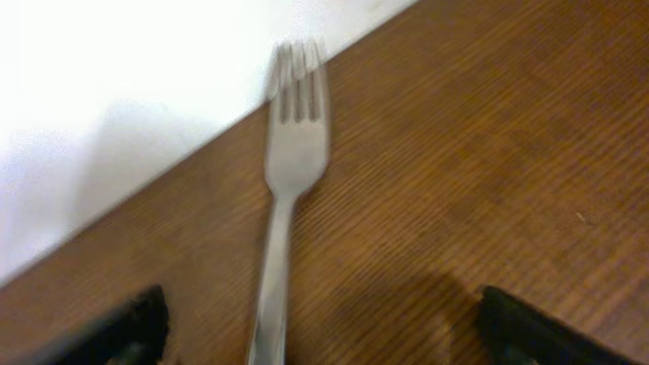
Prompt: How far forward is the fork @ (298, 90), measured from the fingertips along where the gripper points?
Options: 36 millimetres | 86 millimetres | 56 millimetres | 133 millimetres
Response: 86 millimetres

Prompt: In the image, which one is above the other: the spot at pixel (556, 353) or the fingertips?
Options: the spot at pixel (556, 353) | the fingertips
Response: the fingertips

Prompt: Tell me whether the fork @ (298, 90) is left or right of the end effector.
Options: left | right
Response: left

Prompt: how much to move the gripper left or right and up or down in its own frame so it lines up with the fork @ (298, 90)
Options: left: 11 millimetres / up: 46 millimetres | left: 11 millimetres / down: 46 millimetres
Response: left: 11 millimetres / up: 46 millimetres

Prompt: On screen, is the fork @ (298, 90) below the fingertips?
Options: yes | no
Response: no

